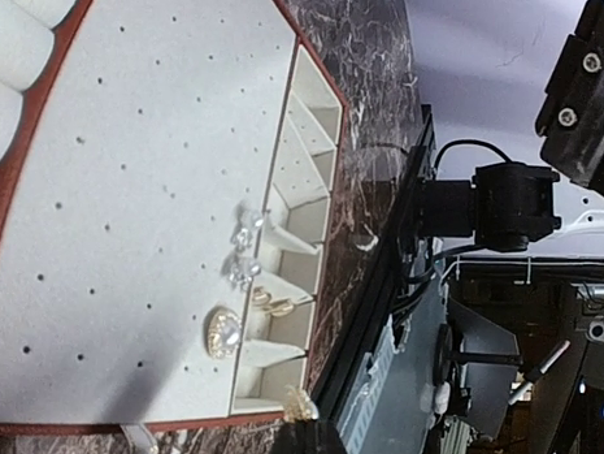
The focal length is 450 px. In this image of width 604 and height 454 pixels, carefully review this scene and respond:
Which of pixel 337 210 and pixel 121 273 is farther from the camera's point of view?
pixel 337 210

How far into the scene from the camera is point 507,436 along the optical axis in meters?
5.14

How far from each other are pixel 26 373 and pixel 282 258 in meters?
0.14

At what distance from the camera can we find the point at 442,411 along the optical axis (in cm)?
75.4

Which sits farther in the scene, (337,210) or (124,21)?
(337,210)

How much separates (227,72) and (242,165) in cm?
3.0

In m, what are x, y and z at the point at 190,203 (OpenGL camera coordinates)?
(-0.030, 0.006, -0.118)

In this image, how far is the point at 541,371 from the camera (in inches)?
26.65

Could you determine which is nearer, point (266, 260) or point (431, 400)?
point (266, 260)

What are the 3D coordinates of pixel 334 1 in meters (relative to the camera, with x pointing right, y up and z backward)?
(0.022, 0.150, -0.273)

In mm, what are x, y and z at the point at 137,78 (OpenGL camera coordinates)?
(-39, 35, -97)

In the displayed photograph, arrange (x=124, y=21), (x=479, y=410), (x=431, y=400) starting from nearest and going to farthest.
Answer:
(x=124, y=21)
(x=431, y=400)
(x=479, y=410)

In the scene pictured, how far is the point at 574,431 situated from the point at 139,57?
623.9cm

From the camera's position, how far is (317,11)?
0.810 feet

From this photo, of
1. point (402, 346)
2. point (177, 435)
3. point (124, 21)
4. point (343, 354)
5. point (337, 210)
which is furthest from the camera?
point (402, 346)

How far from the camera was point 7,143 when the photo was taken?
0.223 ft

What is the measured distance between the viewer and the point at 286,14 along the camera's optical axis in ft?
0.53

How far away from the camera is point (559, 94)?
0.509 feet

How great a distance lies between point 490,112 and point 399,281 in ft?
1.11

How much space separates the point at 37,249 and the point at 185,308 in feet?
0.16

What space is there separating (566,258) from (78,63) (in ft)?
2.55

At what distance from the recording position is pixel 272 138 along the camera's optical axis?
0.512ft

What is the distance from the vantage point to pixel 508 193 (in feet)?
1.31
